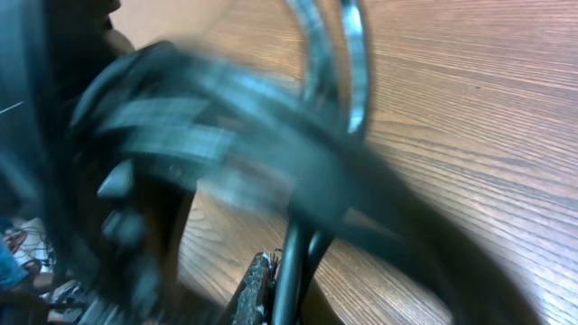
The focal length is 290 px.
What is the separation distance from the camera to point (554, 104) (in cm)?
30.1

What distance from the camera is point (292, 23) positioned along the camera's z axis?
2.118 ft

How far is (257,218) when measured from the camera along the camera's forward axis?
16.16 inches

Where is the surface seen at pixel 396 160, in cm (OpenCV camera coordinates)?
(13.2, -0.1, 35.4)

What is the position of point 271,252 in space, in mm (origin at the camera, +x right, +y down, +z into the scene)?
(-19, 116, 370)

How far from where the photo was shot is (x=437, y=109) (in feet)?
1.192

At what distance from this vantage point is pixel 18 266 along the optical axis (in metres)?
1.477

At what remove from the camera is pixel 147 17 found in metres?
0.781

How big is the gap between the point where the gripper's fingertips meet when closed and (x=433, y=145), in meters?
0.304

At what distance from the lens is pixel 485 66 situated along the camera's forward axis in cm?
36.2

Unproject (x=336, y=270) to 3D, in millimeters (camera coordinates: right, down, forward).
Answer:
(55, 120, 320)

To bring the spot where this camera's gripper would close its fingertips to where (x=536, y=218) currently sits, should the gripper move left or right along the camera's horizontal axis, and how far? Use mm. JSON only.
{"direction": "right", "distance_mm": 223}

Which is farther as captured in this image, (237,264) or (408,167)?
(237,264)

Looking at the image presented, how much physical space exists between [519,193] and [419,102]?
158mm

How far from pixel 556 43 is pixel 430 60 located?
13.1 cm

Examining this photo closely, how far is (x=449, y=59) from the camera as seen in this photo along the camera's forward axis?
15.50 inches

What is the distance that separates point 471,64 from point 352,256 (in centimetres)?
28.7

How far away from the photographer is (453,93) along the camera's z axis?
363 millimetres

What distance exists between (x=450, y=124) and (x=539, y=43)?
14.2cm

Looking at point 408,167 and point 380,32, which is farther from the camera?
point 380,32

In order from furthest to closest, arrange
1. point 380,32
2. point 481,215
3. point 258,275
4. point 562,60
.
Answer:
point 380,32 → point 562,60 → point 481,215 → point 258,275

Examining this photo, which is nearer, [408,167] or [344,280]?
[344,280]

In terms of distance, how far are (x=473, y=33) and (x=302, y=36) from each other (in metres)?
0.313

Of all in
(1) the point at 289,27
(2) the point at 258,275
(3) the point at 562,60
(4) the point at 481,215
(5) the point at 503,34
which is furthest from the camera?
(1) the point at 289,27

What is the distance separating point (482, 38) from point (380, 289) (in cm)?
34.9

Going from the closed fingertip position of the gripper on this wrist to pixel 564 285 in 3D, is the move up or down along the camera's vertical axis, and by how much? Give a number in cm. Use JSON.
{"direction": "down", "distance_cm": 6.3}

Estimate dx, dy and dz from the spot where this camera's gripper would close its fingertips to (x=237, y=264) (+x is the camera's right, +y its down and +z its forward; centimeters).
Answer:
(-6.5, 10.2, 29.3)
